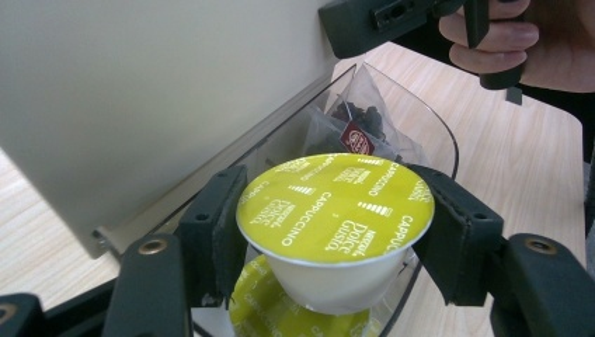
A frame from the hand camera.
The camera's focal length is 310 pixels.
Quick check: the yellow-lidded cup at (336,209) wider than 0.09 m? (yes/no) no
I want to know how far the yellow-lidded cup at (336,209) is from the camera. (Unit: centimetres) approximately 7.6 cm
